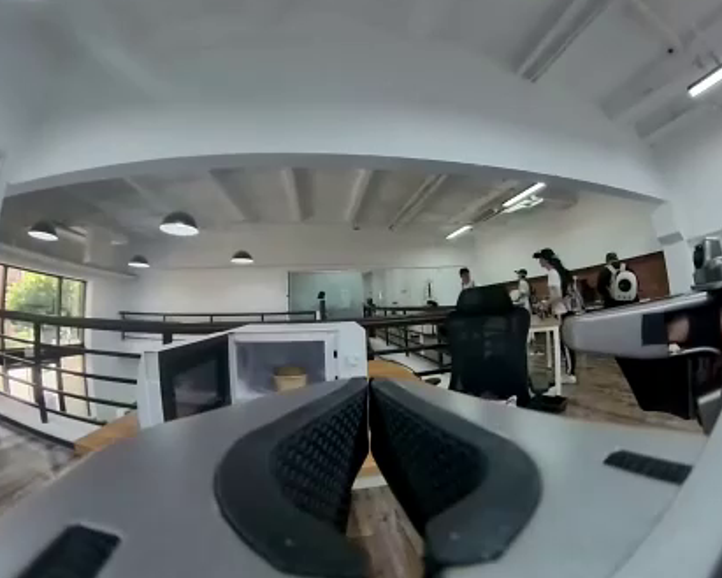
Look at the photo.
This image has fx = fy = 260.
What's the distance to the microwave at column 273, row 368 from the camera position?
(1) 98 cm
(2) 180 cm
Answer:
1
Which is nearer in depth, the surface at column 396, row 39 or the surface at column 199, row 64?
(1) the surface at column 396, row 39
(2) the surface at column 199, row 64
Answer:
2
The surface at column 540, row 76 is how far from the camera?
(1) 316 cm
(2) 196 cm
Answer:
2
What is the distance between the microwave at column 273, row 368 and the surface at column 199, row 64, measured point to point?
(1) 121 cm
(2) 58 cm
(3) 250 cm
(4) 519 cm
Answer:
3
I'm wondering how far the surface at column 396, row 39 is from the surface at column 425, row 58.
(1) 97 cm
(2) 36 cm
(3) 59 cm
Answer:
2
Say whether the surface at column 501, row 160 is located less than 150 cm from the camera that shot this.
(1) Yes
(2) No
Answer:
2
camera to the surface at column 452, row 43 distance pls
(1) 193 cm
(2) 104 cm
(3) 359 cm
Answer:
1
